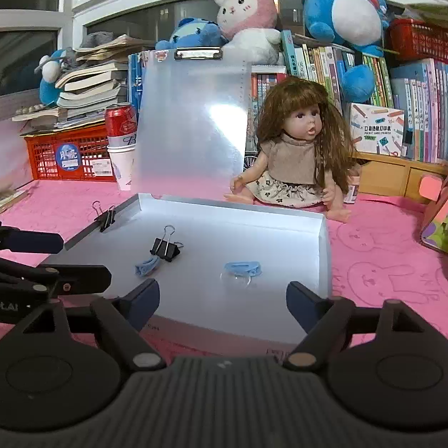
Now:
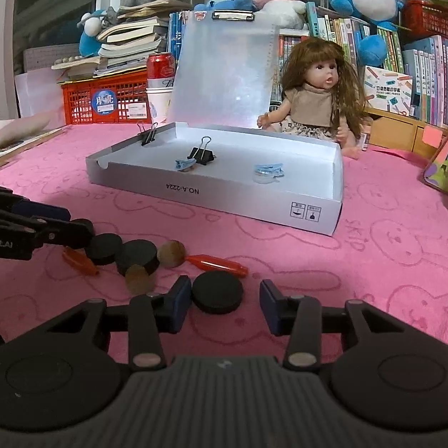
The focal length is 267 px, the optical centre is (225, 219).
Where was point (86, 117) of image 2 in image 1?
[52, 172]
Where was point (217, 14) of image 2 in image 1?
[180, 53]
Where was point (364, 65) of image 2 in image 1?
[350, 102]
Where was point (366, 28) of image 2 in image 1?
[350, 56]
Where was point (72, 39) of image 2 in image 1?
[34, 83]
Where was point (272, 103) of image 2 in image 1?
[247, 154]
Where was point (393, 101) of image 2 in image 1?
[383, 142]
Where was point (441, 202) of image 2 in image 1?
[441, 270]
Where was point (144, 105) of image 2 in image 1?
[108, 161]
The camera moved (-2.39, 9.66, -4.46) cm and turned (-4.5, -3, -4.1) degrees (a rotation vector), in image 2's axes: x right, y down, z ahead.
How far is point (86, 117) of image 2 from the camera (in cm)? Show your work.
In image 1: (52, 172)
Lens distortion: too large to triangulate
Depth by eye ≈ 70.4 cm
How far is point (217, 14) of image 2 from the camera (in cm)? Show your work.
In image 1: (180, 53)
Lens distortion: too large to triangulate
Depth by eye ≈ 48.5 cm
